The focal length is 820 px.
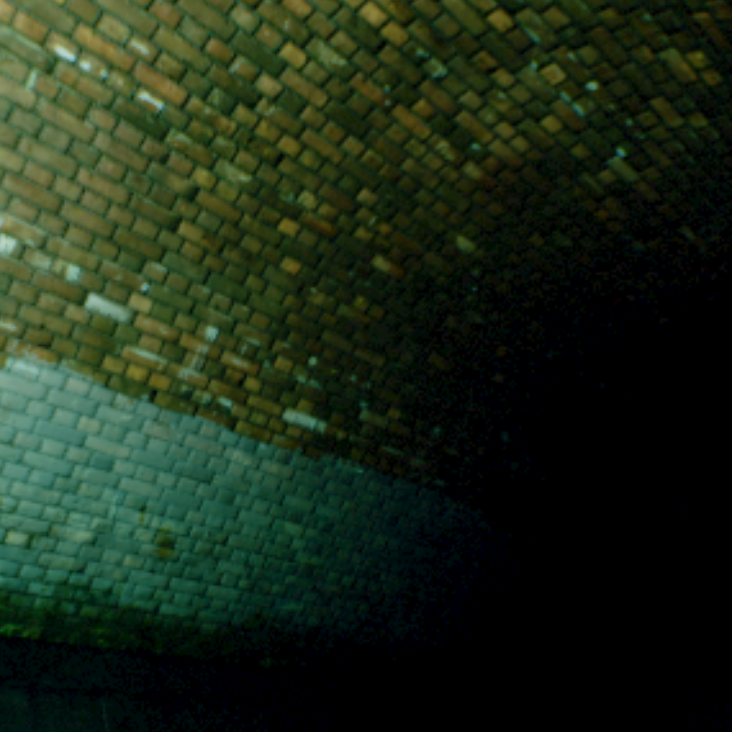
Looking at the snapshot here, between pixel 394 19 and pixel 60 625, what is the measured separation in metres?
3.72

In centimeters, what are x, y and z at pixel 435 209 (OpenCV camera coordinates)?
(37, -90, 519)

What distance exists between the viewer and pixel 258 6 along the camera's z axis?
392 centimetres

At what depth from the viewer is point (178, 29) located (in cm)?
388

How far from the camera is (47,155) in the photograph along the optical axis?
3.91 metres

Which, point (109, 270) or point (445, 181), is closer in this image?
point (109, 270)

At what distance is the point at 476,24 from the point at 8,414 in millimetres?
2988

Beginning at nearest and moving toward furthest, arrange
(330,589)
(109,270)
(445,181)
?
1. (109,270)
2. (445,181)
3. (330,589)

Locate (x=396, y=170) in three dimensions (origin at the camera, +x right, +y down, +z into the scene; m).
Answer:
(0.13, -1.06, 4.89)

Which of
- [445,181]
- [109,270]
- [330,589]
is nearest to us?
[109,270]

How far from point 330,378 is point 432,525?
1.81 m

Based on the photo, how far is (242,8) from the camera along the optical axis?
391 cm

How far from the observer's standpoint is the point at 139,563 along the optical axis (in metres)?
4.87

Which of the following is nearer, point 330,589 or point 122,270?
point 122,270

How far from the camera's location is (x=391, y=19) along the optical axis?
413 centimetres

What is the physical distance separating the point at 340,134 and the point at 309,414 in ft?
5.89

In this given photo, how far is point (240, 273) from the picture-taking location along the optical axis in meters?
4.80

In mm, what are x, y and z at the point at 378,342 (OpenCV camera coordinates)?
(50, -127, 5645)

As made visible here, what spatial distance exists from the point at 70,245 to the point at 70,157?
0.42m

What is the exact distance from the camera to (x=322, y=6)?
158 inches

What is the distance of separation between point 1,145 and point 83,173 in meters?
0.41

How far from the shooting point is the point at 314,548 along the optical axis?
5.84 m

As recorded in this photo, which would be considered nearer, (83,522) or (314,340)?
(83,522)
